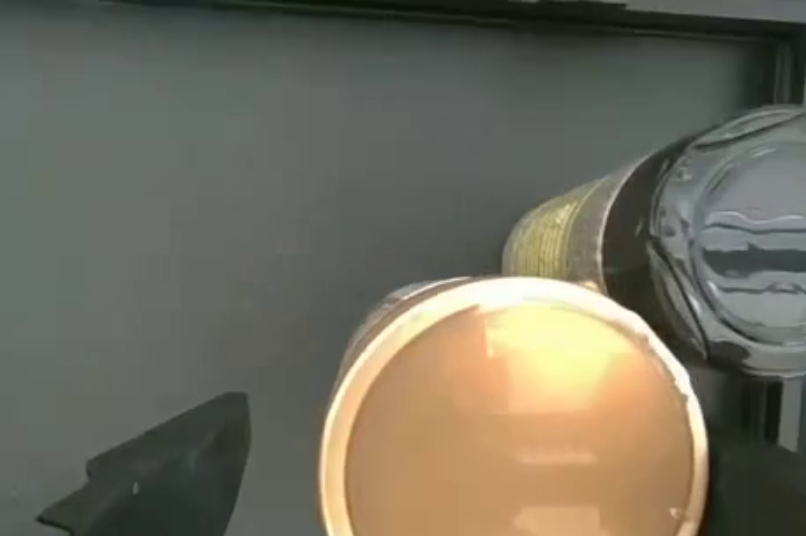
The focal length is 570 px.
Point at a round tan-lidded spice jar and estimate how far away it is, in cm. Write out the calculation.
Location: (515, 448)
Endpoints: (320, 455), (706, 455)
Size in the image = 706 - 320 = 386 px
Real size: about 5.6 cm
Depth = focal length * real size / size in the image = 570 * 5.6 / 386 = 8.3 cm
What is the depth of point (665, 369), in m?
0.082
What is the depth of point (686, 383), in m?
0.083
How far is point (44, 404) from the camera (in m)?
0.188
